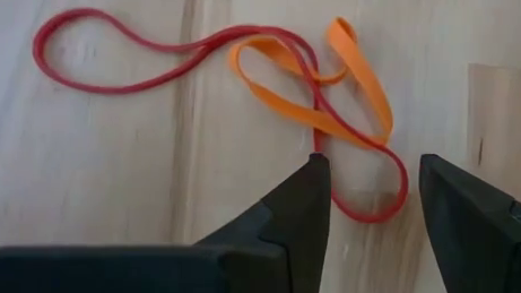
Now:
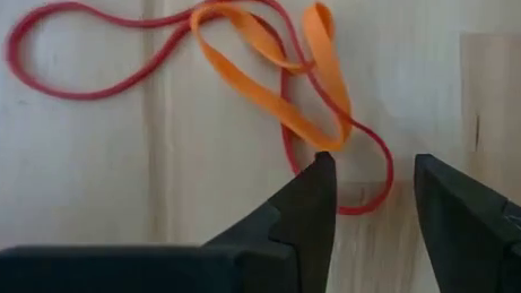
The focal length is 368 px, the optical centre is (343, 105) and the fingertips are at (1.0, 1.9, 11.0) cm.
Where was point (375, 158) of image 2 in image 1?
[388, 173]
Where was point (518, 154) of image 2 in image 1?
[516, 175]
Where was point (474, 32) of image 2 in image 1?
[480, 63]
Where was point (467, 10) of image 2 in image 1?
[475, 43]
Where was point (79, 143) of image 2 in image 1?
[103, 135]
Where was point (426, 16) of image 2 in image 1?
[440, 45]
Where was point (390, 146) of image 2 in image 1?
[405, 163]
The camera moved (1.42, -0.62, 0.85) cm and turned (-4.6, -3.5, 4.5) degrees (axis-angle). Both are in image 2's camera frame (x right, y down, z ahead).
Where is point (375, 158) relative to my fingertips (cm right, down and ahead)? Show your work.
Match in image 1: (388, 173)
Lens distortion: small
Corrected for the turn = (388, 173) rotated by (4.6, 3.5, -4.5) degrees = (414, 139)
Disparity in x = 414 - 375 = 39 px
Pixels from centre = 414 - 343 = 71 px
Depth = (focal length * move right - pixels from centre * move ahead) / disparity = (368 * 1.42 - 71 * 0.85) / 39 = (522.56 - 60.35) / 39 = 462.21 / 39 = 11.9 cm
Right of the camera = (x - centre x) * depth / focal length = (375 - 343) * 11.9 / 368 = 1.0 cm
Down from the camera = (y - centre y) * depth / focal length = (158 - 105) * 11.9 / 368 = 1.7 cm
Offset = (right, down, depth) - fingertips = (1.0, 1.7, 11.9) - (1.0, 1.9, 11.0) = (0.0, -0.2, 0.9) cm
Between the fingers? maybe
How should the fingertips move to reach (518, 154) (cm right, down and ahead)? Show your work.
Match in image 1: (516, 175)
Lens distortion: small
Corrected for the turn = (516, 175) rotated by (4.6, 3.5, -4.5) degrees = (546, 132)
Disparity in x = 546 - 518 = 28 px
Pixels from centre = 546 - 343 = 203 px
Depth = (focal length * move right - pixels from centre * move ahead) / disparity = (368 * 1.42 - 203 * 0.85) / 28 = (522.56 - 172.55) / 28 = 350.01 / 28 = 12.5 cm
Right of the camera = (x - centre x) * depth / focal length = (518 - 343) * 12.5 / 368 = 5.9 cm
Down from the camera = (y - centre y) * depth / focal length = (154 - 105) * 12.5 / 368 = 1.7 cm
Offset = (right, down, depth) - fingertips = (5.9, 1.7, 12.5) - (1.0, 1.9, 11.0) = (4.9, -0.2, 1.5) cm
Between the fingers? no
